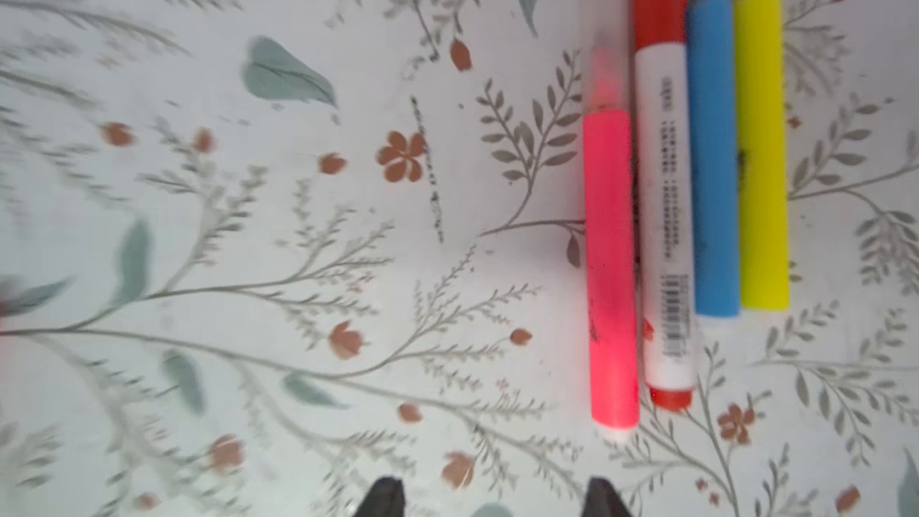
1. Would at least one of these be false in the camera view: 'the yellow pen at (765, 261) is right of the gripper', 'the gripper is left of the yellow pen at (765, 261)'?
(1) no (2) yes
1
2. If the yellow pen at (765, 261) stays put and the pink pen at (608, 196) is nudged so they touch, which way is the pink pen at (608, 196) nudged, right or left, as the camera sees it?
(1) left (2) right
2
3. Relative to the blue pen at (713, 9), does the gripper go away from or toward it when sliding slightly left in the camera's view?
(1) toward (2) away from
2
